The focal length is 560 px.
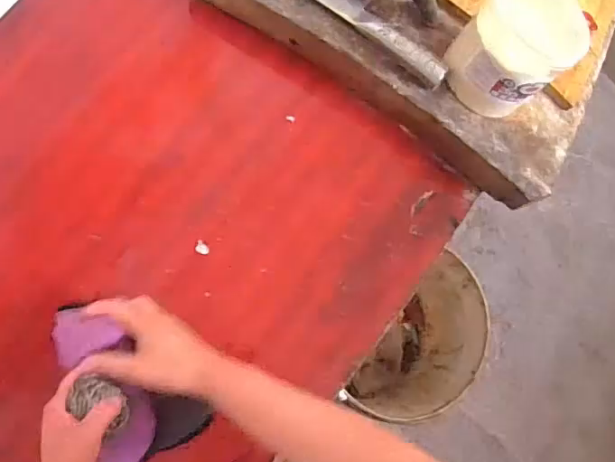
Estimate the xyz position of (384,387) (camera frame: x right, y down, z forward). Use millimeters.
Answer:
(198, 370, 1321)

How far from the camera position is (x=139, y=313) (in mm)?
503

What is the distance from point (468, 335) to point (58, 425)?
91.2cm

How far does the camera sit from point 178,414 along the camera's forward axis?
631mm

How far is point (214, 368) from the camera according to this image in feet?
1.46

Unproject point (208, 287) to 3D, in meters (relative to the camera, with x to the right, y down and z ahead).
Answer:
(-0.104, 0.059, 0.576)

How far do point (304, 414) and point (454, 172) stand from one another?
34.8cm

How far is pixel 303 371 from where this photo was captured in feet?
1.93

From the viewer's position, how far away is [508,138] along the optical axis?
60.2 cm

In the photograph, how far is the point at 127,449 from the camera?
0.48 m

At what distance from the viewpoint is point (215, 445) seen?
526 mm

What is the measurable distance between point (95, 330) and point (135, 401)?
76 mm

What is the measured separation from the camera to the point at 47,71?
595mm

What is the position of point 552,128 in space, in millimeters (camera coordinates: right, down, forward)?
(298, -130, 617)

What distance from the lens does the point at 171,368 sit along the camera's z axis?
44.1cm
